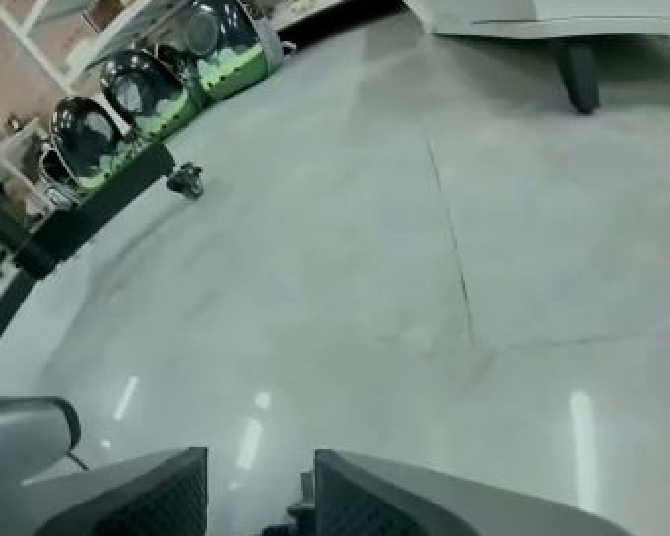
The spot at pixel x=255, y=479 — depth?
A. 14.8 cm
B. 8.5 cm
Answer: A
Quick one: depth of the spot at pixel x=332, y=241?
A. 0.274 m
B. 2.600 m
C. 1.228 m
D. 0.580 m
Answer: A
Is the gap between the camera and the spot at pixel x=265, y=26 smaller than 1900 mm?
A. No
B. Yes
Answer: B
